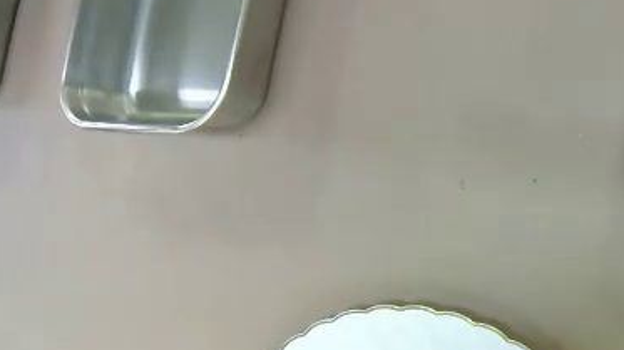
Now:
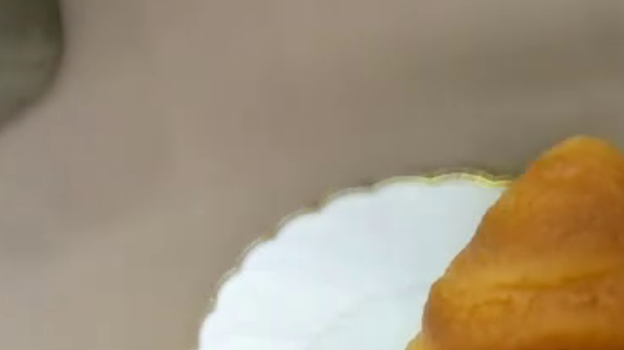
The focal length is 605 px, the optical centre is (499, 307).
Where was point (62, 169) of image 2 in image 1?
[225, 188]
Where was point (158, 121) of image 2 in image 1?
[314, 198]
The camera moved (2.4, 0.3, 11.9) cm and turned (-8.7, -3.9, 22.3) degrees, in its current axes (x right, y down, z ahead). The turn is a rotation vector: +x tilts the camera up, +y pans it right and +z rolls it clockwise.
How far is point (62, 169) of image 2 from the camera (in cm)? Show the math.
Match in image 1: (225, 188)
Lens distortion: too large to triangulate
Estimated depth ≈ 20.6 cm
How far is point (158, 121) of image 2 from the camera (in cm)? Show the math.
Match in image 1: (314, 198)
Lens distortion: too large to triangulate
Estimated depth ≈ 19.6 cm
